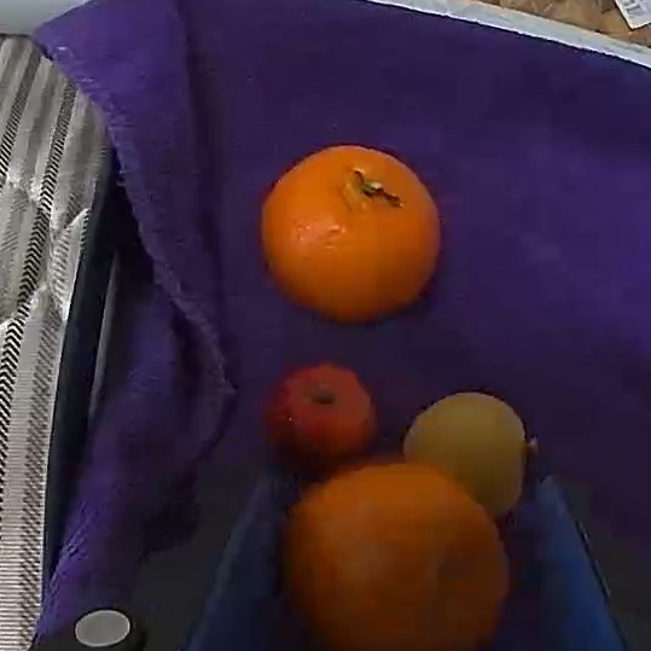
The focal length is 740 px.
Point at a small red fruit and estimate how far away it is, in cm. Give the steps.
Location: (319, 410)
Edges: (267, 416), (375, 416)
Size in pixels = 375 - 267 = 108 px
Physical size ≈ 2.2 cm
Depth = focal length · physical size / size in pixels = 740 · 2.2 / 108 = 15.1 cm
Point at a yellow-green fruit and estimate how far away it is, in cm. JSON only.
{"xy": [474, 437], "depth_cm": 14.4}
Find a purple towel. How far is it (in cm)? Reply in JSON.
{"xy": [634, 219], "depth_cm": 24.5}
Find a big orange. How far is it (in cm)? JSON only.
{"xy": [393, 563], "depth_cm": 11.0}
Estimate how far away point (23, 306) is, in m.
0.166
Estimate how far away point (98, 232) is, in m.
0.144
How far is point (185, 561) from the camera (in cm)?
9.0
